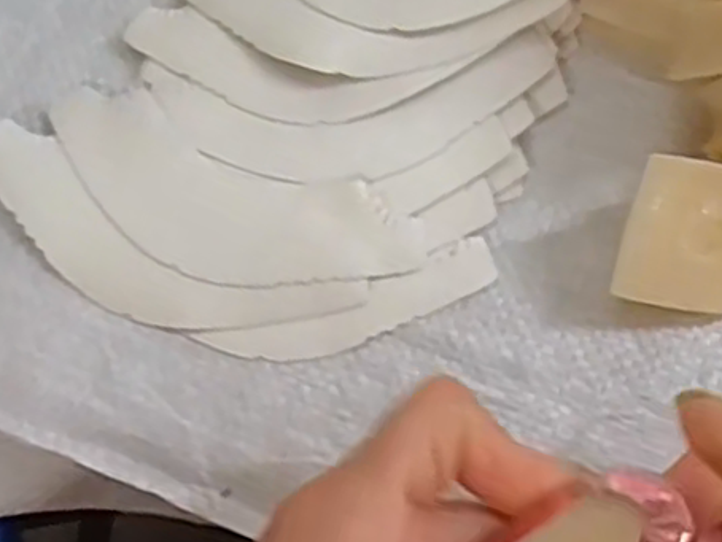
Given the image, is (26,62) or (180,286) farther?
(26,62)

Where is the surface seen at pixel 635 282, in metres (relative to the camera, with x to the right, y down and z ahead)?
(0.071, 0.003, 0.248)

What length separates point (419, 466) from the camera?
0.637 ft

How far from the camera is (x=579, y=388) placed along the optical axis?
0.850 feet

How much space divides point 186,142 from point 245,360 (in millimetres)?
65

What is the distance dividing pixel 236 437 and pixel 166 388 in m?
0.02

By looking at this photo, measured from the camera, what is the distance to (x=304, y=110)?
10.95 inches

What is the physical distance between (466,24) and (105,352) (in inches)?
5.34

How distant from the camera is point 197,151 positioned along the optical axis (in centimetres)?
28.1

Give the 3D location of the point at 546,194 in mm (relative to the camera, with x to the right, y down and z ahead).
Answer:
(53, -22, 276)

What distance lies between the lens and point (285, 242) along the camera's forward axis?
0.27 metres

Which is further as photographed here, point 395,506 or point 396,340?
point 396,340

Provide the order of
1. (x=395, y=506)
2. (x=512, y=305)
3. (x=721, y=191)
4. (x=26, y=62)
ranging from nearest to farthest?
1. (x=395, y=506)
2. (x=721, y=191)
3. (x=512, y=305)
4. (x=26, y=62)

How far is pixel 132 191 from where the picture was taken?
0.28 metres

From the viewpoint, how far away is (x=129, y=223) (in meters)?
0.28

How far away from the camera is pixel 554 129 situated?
0.921 ft

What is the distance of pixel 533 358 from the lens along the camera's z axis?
26.2 centimetres

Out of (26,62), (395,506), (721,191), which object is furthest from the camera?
(26,62)

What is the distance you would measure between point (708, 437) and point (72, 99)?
0.21 m

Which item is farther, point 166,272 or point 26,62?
point 26,62

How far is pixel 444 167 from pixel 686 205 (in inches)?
2.70

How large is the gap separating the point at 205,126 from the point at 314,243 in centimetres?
4.8

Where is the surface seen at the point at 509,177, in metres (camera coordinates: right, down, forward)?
(0.043, -0.027, 0.275)
